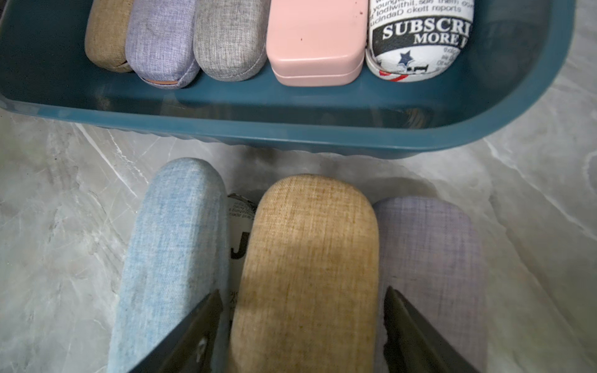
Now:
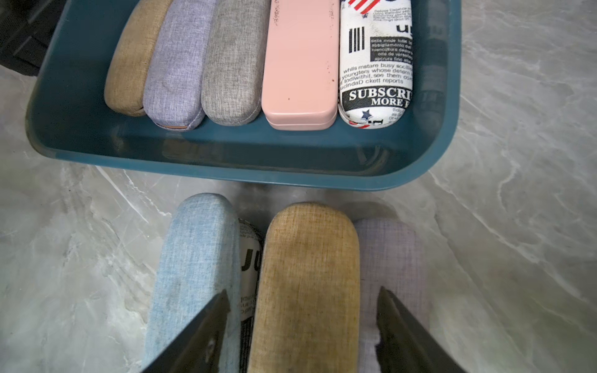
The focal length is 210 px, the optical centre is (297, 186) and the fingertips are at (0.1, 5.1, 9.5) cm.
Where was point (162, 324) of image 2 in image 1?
[125, 326]
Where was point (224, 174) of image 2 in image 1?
[209, 128]
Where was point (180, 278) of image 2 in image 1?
[147, 268]
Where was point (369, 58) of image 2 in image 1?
out of view
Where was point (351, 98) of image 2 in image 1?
[385, 35]
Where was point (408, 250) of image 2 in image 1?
[460, 241]
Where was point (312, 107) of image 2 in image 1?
[331, 49]
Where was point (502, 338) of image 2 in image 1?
[580, 363]
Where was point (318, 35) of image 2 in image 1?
out of view
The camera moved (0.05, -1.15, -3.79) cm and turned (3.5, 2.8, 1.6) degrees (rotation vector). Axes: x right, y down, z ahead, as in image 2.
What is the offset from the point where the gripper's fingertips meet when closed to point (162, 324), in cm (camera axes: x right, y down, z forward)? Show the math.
In image 1: (125, 326)
Lens distortion: small
Corrected for the turn = (125, 326) rotated by (-3.5, -2.8, -1.6) degrees = (103, 358)
Parallax in x = 103 - 162 = -59 px
Pixels from centre = 103 - 297 = -194 px
Depth = (focal length × move right - pixels from centre × move ahead) / parallax = (210 × 0.05 - (-194) × (-3.79)) / (-59) = (10.5 - 735.26) / (-59) = -724.76 / (-59) = 12.3 cm
Right of the camera ≈ -7.9 cm
Down from the camera ≈ 7.6 cm
From the fingertips = (right, down, depth) - fingertips = (-7.9, 7.6, 12.3) - (0.1, 5.1, 9.5) = (-8.0, 2.5, 2.8) cm
Would closing now pinch that exact spot? no
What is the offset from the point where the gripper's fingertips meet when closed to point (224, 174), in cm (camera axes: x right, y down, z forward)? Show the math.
In image 1: (209, 128)
Lens distortion: small
Corrected for the turn = (209, 128) rotated by (-3.5, -2.8, -1.6) degrees = (197, 143)
Parallax in y = 143 - 174 = -31 px
Pixels from centre = 143 - 186 = -43 px
Depth = (focal length × move down - pixels from centre × move ahead) / parallax = (210 × (-1.15) - (-43) × (-3.79)) / (-31) = (-241.5 - 162.97) / (-31) = -404.47 / (-31) = 13.0 cm
Right of the camera = (x - centre x) × depth / focal length = (224 - 297) × 13.0 / 210 = -4.5 cm
Down from the camera = (y - centre y) × depth / focal length = (174 - 186) × 13.0 / 210 = -0.7 cm
From the fingertips = (right, down, depth) - fingertips = (-4.5, -0.7, 13.0) - (0.1, 5.1, 9.5) = (-4.6, -5.8, 3.5) cm
Would closing now pinch that exact spot? no
